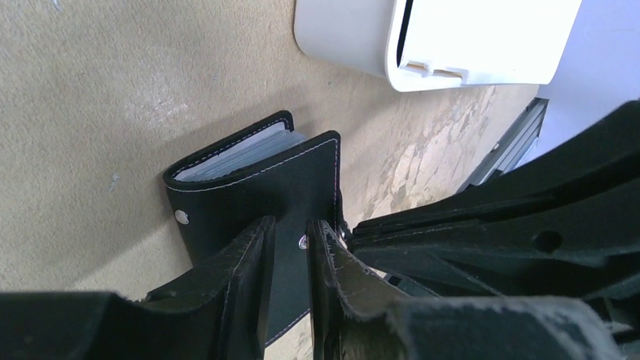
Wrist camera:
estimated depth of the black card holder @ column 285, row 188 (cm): 15
